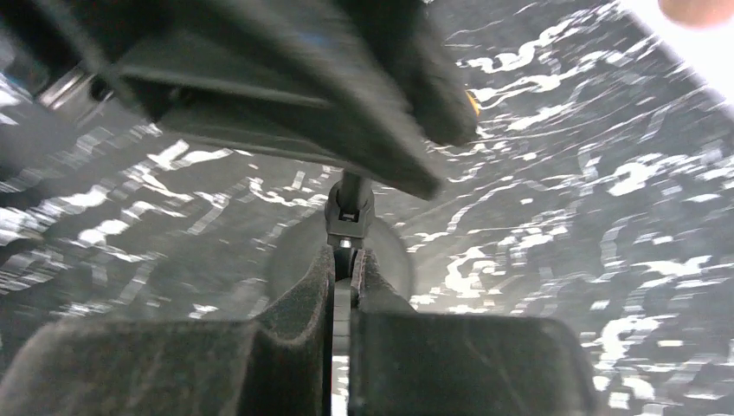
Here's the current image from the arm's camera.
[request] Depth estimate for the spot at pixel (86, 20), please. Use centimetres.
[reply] 7.1 centimetres
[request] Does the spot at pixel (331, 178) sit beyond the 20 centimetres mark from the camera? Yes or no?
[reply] yes
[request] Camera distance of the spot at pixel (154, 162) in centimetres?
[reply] 32.0 centimetres
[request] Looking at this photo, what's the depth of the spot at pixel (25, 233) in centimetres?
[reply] 28.6 centimetres
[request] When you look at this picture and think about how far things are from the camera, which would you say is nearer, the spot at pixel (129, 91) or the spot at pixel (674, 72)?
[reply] the spot at pixel (129, 91)
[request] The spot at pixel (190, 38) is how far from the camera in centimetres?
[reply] 8.4 centimetres
